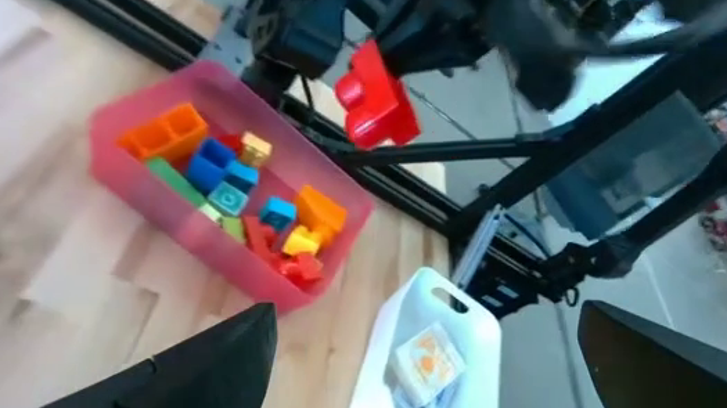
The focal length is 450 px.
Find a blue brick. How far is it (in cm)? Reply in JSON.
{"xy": [229, 199], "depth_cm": 47.1}
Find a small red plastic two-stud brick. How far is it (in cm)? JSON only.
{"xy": [370, 93], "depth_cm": 26.9}
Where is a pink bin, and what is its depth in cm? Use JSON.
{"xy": [201, 85], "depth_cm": 50.9}
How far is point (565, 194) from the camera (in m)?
2.308
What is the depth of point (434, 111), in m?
2.880
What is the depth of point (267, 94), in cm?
55.4
